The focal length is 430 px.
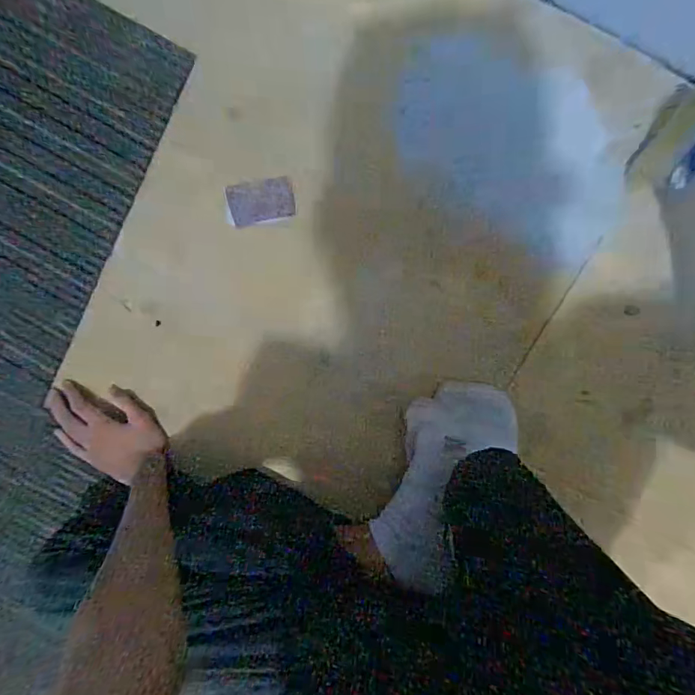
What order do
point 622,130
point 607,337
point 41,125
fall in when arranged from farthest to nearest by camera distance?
point 607,337, point 622,130, point 41,125

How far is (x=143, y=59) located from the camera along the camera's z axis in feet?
1.539

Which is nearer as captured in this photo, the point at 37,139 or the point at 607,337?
the point at 37,139

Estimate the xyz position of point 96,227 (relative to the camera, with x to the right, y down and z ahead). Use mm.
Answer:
(-303, -146, 513)

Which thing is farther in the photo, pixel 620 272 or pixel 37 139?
pixel 620 272

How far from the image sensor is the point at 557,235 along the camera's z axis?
1.696ft

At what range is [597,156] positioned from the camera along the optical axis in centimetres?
48.8

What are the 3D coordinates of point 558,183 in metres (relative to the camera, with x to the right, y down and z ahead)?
(0.246, -0.192, 0.506)

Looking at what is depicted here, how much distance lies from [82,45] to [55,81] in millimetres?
52

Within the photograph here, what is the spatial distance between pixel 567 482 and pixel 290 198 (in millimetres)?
492

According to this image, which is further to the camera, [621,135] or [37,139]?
[621,135]

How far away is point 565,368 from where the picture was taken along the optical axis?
54.4 cm

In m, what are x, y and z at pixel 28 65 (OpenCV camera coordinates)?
(-0.275, -0.243, 0.360)

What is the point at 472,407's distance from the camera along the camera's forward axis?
54.3 cm

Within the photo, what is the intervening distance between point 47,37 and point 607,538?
2.643 ft

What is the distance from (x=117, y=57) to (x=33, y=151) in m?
0.146

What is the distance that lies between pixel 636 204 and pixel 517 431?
0.292 m

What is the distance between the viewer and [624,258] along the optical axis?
50.6 centimetres

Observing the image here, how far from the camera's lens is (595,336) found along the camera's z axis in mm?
536

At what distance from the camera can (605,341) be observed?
53.8cm

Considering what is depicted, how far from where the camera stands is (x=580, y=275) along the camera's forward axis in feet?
1.677

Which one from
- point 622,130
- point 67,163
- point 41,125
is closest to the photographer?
point 41,125

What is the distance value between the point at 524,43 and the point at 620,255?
0.258 metres
